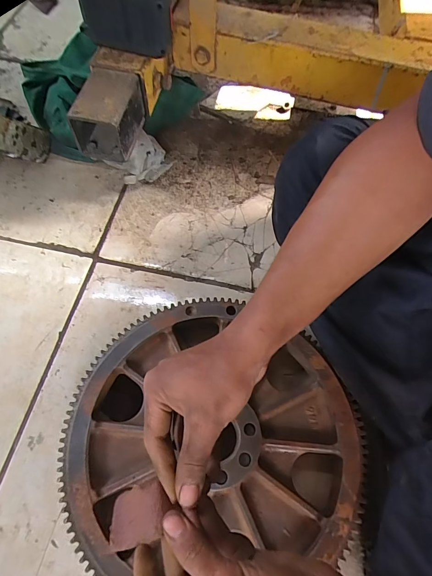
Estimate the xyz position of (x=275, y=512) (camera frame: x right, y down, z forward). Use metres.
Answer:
(0.060, 0.227, 0.344)

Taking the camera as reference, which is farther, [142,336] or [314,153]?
[142,336]

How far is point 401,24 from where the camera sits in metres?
0.489

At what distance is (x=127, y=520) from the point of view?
26.5 cm

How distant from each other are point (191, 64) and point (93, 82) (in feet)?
0.577

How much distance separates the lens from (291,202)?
38.2 centimetres

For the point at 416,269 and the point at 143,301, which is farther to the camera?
the point at 143,301

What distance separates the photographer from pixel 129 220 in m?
0.535

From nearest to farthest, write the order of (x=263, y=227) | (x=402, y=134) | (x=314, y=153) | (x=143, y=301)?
(x=402, y=134), (x=314, y=153), (x=143, y=301), (x=263, y=227)

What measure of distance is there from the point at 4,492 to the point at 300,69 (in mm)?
650

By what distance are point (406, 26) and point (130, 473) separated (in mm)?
680

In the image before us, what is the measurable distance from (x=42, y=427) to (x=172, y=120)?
491 millimetres

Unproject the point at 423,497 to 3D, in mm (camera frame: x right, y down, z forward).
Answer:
(190, 192, 311)

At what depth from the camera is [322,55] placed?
462 mm

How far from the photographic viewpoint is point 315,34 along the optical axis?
468 millimetres

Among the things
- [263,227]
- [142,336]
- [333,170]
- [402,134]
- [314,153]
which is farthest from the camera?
[263,227]

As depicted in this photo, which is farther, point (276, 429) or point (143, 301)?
point (143, 301)

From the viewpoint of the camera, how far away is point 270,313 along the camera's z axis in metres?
0.268

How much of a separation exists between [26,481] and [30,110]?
0.605 m

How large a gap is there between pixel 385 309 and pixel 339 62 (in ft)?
1.177

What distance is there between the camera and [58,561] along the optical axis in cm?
34.8

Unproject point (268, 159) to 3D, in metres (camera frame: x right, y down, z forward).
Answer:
(0.093, -0.225, 0.598)

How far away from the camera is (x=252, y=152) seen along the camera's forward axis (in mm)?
609
